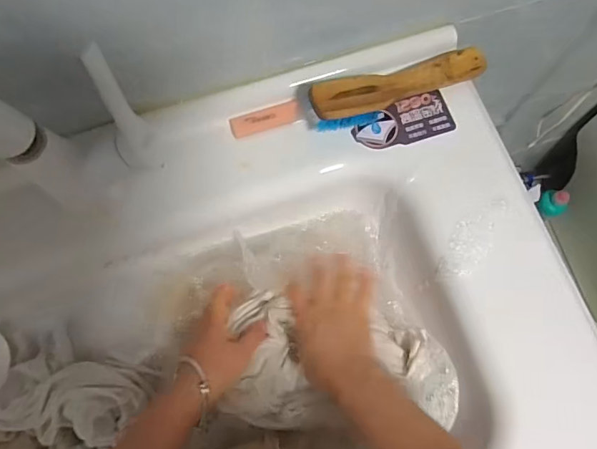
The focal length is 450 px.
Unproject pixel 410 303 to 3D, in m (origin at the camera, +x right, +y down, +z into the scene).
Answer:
(0.126, 0.086, 0.500)

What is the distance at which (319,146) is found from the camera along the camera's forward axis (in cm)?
48.1

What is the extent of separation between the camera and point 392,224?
0.505m

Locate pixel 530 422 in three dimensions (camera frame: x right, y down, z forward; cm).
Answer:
(21.3, 18.0, 41.1)

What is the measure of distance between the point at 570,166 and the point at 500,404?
0.977 meters

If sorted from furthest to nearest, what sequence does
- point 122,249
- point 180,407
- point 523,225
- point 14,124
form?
1. point 122,249
2. point 523,225
3. point 180,407
4. point 14,124

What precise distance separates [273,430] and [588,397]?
0.305m

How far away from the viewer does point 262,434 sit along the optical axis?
48.7 cm

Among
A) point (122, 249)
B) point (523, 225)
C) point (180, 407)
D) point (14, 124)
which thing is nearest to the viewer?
point (14, 124)

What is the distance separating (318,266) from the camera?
0.525m

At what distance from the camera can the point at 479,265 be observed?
43.8cm

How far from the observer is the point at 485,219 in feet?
1.466

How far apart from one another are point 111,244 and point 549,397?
45.6cm

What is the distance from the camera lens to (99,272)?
49.9 centimetres

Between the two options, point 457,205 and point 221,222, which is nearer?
point 457,205

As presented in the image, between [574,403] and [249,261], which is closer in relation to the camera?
[574,403]

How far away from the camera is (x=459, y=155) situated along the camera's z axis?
0.457 m

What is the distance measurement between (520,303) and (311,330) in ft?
0.677

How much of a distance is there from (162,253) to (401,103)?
0.311 m

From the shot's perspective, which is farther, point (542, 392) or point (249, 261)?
point (249, 261)

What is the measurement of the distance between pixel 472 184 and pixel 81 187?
0.382m

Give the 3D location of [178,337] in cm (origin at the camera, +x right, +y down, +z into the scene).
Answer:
(-12.8, 12.0, 50.2)

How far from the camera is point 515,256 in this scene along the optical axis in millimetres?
435
